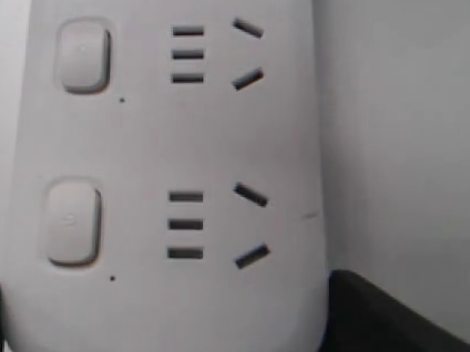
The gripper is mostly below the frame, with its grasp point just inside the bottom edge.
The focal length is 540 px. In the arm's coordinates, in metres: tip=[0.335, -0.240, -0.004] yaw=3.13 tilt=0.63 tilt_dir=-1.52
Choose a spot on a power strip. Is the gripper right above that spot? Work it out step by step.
Power strip: at (163, 149)
Spot straight below the gripper: (164, 337)
Gap right in the image ≈ 0.000 m
Gap up in the image ≈ 0.040 m
Image right, in the arm's axes = (cos(yaw), sin(yaw)) = (cos(3.13), sin(3.13)) = (-1.000, 0.012)
Image up, in the arm's axes = (-sin(yaw), cos(yaw)) = (-0.012, -1.000)
Move = gap right × image right + gap up × image up = 0.000 × (-1.000, 0.012) + 0.040 × (-0.012, -1.000) = (0.000, -0.040) m
Goal = tip + move = (0.335, -0.240) + (0.000, -0.040) = (0.335, -0.280) m
Distance to move = √(0.000² + (-0.040)²) = 0.040 m
Lined up (within 0.02 m)? 0.040 ≥ 0.02, so no
